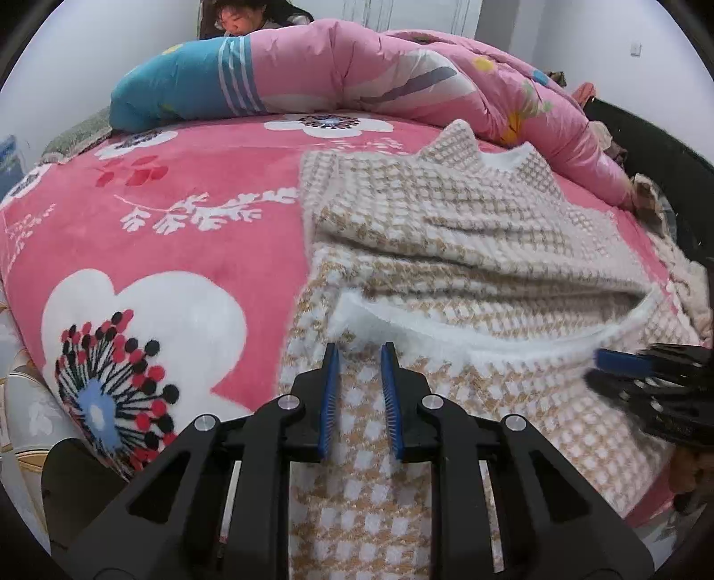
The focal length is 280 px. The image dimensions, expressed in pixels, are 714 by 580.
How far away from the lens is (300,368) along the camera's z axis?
120 millimetres

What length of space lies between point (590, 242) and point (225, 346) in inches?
14.66

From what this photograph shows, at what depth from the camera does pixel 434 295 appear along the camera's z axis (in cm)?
16.9

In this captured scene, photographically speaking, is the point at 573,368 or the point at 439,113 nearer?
the point at 573,368

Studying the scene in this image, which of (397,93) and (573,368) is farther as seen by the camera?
(397,93)

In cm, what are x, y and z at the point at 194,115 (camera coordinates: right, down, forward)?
(-38.5, -39.5, 46.7)

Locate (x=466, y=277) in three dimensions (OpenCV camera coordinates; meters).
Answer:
(0.072, -0.005, 0.173)

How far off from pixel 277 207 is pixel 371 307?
14.1cm

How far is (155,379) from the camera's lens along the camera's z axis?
0.363 feet

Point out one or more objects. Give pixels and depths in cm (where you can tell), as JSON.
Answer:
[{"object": "white fluffy hem band", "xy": [468, 330]}, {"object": "fuzzy beige-and-white houndstooth knitted garment", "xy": [446, 250], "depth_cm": 17.1}]

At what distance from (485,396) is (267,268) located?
15.4cm

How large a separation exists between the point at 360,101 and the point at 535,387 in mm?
681

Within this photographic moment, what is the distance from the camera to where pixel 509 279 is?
6.80 inches

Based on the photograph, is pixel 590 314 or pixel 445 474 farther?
pixel 590 314

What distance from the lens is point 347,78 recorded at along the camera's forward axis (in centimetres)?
49.5

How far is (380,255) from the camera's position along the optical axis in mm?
167

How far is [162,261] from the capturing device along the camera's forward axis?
164mm

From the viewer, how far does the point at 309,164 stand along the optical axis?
24.1cm
